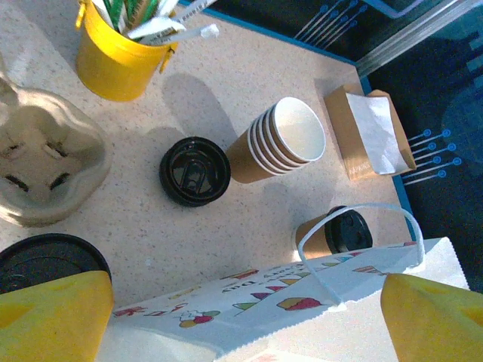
Does the gripper move toward the pulp cup carrier at (x=45, y=167) when it travels right? Reply YES or NO.

NO.

If the gripper moves to the left, does it get farther from the black lid at (x=337, y=231)? Reply YES or NO.

YES.

If the robot picked up the pulp cup carrier at (x=45, y=167), which way would it have to carry it in the image to reach the black lid at (x=337, y=231), down or up?

down

Is the black lid at (x=337, y=231) farther from or closer to the camera than the pulp cup carrier at (x=45, y=167)? State which.

farther

